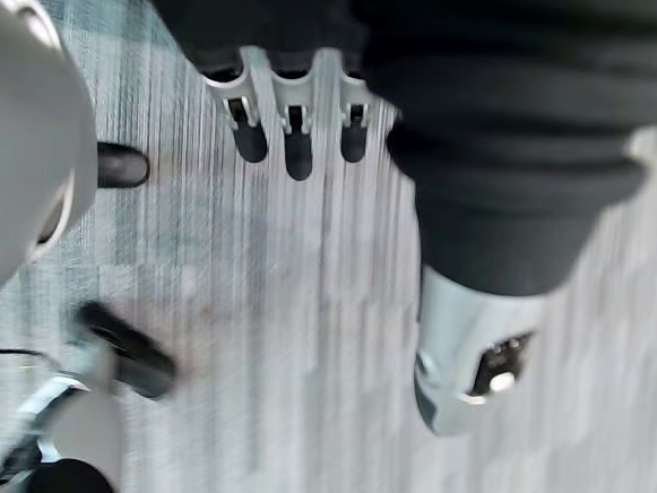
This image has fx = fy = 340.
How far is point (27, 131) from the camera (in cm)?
17.2
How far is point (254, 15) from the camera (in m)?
0.064
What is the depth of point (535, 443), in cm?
88.2
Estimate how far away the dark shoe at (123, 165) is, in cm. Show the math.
Actual size ≈ 6.3 cm
Edge pixels: (123, 145), (123, 187)
Apparent size = 187 - 145 = 42 px
Distance = focal length · actual size / apparent size = 340 · 6.3 / 42 = 51.0 cm
